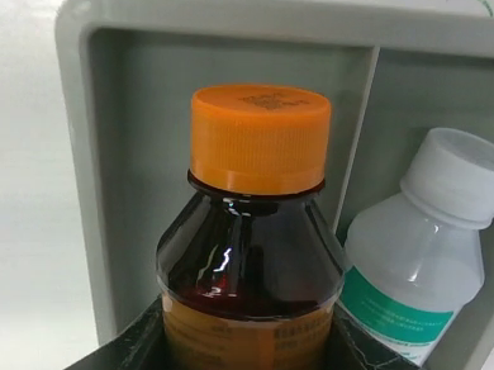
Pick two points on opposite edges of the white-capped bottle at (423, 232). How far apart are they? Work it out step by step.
Real span ≈ 3.9 cm
Endpoints: (384, 201), (483, 278)
Apparent span = sqrt((483 - 384)^2 + (278 - 201)^2) = 125 px
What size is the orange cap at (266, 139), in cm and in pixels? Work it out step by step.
Real span ≈ 2.6 cm
Endpoints: (191, 137), (325, 142)
Apparent span = sqrt((325 - 191)^2 + (142 - 137)^2) = 134 px
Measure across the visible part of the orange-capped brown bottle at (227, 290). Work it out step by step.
Real span ≈ 3.8 cm
Endpoints: (162, 290), (338, 290)
Apparent span = 338 - 162 = 176 px
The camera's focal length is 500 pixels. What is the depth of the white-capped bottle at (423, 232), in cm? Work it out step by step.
Distance from the camera = focal length * real span / apparent span = 500 * 3.9 / 125 = 15.6 cm
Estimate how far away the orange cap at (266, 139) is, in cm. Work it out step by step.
Distance from the camera = focal length * real span / apparent span = 500 * 2.6 / 134 = 9.7 cm
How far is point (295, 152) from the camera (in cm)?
9.2
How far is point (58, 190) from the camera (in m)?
0.168
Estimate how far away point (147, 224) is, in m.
0.177
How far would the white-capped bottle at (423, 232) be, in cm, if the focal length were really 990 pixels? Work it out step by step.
Distance from the camera = focal length * real span / apparent span = 990 * 3.9 / 125 = 30.9 cm
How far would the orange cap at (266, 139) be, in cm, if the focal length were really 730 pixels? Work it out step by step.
Distance from the camera = focal length * real span / apparent span = 730 * 2.6 / 134 = 14.2 cm
